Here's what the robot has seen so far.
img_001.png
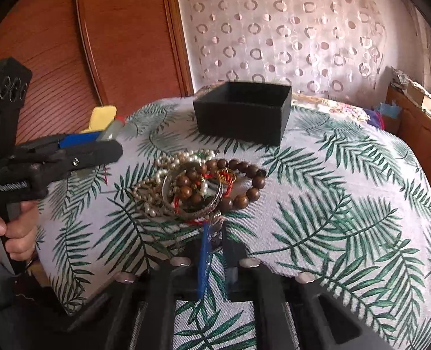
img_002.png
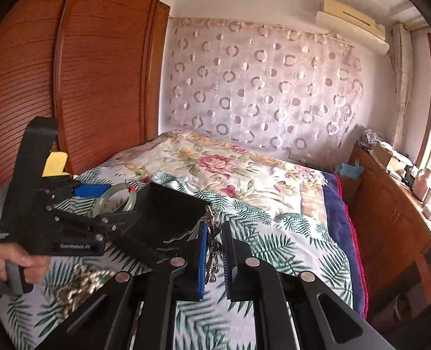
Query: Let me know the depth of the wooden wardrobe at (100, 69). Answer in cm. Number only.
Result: 73.4
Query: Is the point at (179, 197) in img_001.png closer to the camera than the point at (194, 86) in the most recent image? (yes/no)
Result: Yes.
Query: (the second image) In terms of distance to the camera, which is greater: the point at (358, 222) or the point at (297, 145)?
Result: point at (297, 145)
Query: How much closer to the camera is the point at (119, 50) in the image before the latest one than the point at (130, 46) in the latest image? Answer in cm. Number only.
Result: 13.3
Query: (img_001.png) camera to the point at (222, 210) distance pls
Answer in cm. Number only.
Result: 16.5
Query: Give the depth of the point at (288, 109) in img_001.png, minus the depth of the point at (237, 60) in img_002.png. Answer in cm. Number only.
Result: -140.3
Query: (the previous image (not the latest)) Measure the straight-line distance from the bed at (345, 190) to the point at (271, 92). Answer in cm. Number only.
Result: 21.0
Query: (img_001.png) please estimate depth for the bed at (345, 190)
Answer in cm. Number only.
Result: 16.1
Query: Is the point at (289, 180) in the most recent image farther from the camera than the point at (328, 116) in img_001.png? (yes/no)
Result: Yes.
